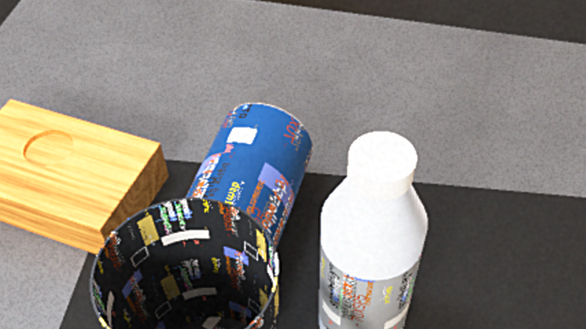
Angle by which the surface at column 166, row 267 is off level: 87 deg
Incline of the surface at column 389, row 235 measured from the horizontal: 66 deg
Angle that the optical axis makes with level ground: 48 deg
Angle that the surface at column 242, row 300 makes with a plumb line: 5 deg
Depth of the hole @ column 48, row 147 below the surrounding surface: 0.4 centimeters
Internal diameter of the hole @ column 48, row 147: 3.5 centimeters
